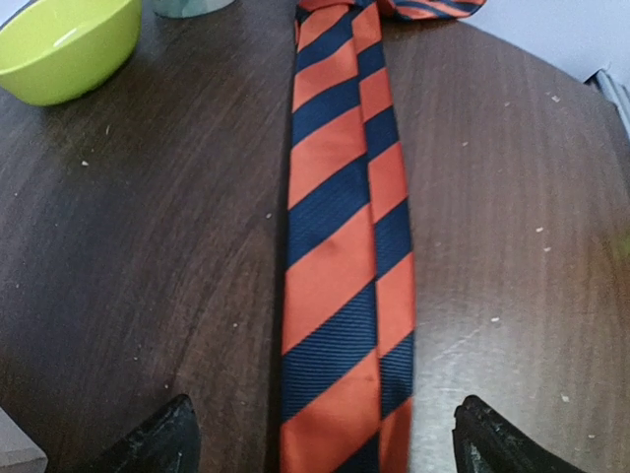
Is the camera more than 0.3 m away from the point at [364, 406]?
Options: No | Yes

No

